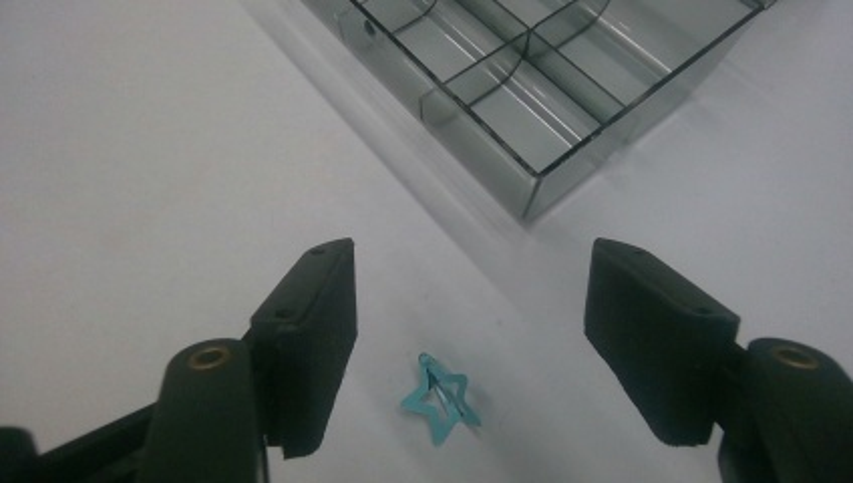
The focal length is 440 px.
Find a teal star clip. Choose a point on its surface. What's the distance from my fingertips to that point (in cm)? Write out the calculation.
Where the fingertips would meet: at (460, 275), depth ≈ 11.2 cm
Teal star clip: at (451, 411), depth ≈ 15.0 cm
Forward = object depth − fingertip depth = 15.0 − 11.2 = 3.8 cm
Right of the fingertips ≈ 0.0 cm
Down from the fingertips ≈ 5.0 cm
Distance = √(forward² + right² + down²) = √(3.8² + 0.0² + 5.0²) = 6.3 cm
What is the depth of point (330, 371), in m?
0.081
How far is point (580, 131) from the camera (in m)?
0.190
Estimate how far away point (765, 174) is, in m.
0.188
